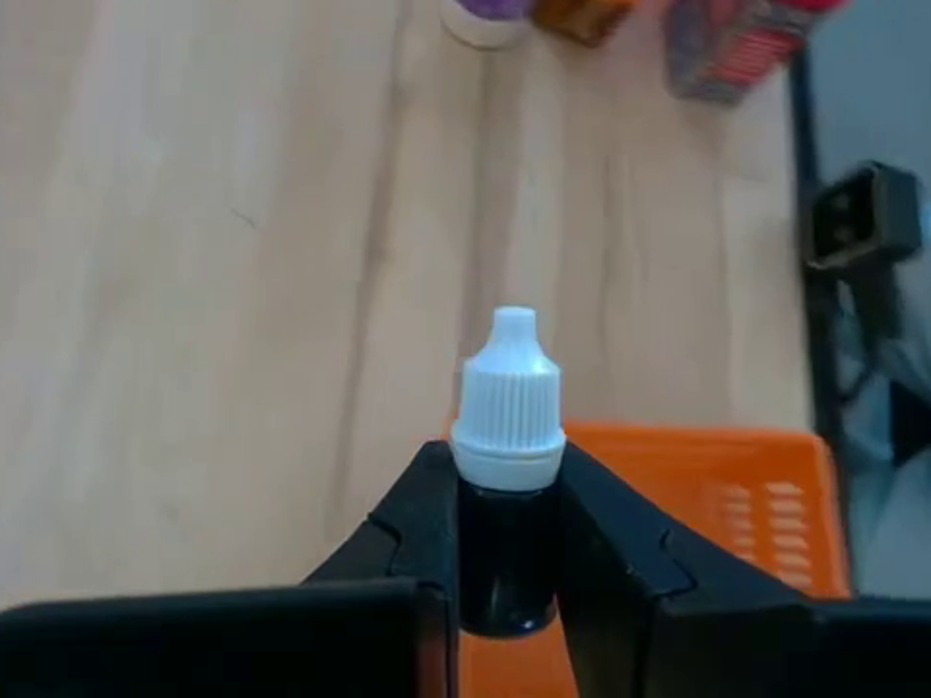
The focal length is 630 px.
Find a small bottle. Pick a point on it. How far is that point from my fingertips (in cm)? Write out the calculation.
Where the fingertips would meet: pixel (503, 465), depth ≈ 11.0 cm
Small bottle: pixel (507, 439), depth ≈ 8.8 cm
Ahead = object depth - fingertip depth = 8.8 - 11.0 = -2.2 cm
Right of the fingertips ≈ -0.1 cm
Down from the fingertips ≈ -0.7 cm
Distance = sqrt(ahead^2 + right^2 + down^2) = sqrt((-2.2)^2 + (-0.1)^2 + (-0.7)^2) = 2.3 cm
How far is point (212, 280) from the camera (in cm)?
27.2
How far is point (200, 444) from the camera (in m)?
0.254
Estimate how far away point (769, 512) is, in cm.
26.1
